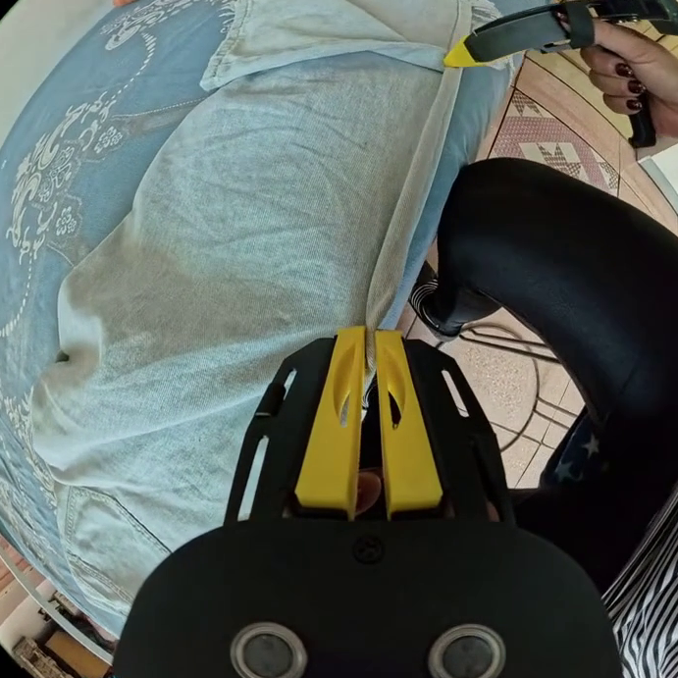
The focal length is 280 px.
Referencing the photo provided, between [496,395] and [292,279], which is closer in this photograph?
[292,279]

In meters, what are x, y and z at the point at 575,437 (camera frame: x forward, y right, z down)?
(0.274, 0.322, 0.136)

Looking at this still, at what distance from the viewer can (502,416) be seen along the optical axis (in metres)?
0.957

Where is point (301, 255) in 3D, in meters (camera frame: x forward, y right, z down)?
(0.236, -0.034, -0.073)

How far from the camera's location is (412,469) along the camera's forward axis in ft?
0.222

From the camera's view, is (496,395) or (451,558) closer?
(451,558)

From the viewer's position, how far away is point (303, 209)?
0.234 meters

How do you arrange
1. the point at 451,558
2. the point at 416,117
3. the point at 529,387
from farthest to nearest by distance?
the point at 529,387 > the point at 416,117 > the point at 451,558

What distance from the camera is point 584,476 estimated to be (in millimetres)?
234

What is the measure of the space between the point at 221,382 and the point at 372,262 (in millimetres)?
173

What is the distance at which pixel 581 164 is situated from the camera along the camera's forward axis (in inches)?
33.51

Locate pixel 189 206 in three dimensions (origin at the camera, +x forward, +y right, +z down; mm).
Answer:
(234, -149, -129)

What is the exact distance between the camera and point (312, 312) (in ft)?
0.780

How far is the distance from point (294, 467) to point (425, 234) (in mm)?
213

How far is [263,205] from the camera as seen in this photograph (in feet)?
0.772

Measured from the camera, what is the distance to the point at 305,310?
238 millimetres

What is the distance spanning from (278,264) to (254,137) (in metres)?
0.136

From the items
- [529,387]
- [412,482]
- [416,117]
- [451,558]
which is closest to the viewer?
[451,558]

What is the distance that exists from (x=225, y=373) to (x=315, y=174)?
0.200m

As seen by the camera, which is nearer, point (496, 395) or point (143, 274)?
point (143, 274)

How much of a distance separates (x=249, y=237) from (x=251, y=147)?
0.095 meters

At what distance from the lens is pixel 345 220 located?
9.15 inches

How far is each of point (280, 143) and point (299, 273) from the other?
0.135 meters
